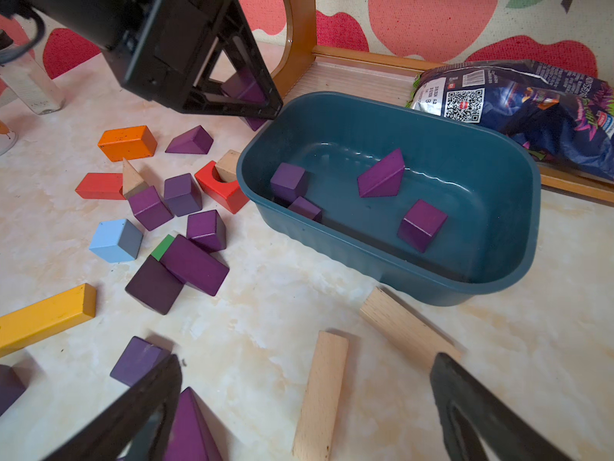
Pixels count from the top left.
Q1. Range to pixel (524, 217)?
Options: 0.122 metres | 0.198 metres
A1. 0.198 metres

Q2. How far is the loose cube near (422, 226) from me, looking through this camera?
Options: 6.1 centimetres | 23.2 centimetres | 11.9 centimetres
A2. 23.2 centimetres

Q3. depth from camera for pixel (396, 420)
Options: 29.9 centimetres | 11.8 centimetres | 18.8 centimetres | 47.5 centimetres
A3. 18.8 centimetres

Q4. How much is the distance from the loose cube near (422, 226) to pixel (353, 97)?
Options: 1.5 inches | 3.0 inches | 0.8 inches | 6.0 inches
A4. 6.0 inches

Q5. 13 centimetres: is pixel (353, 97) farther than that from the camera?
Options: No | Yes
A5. Yes

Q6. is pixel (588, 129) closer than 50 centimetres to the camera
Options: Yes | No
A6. Yes

